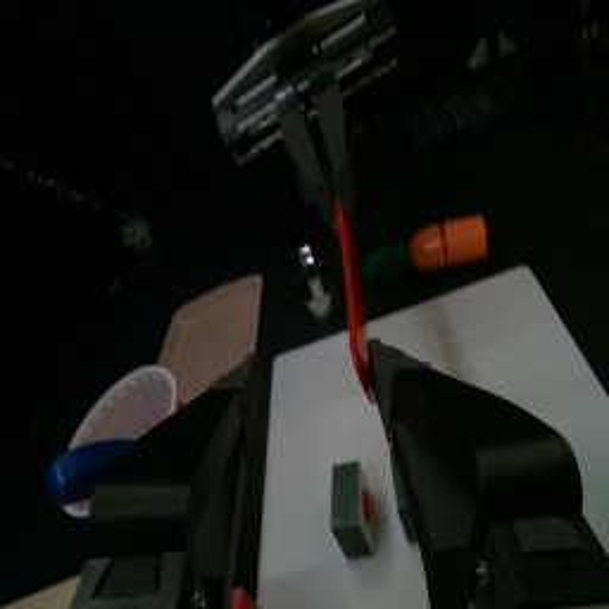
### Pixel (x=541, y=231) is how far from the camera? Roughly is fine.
36 centimeters

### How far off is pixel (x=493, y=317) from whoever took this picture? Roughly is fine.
32 centimeters

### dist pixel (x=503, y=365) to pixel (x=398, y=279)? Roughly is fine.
14 centimeters

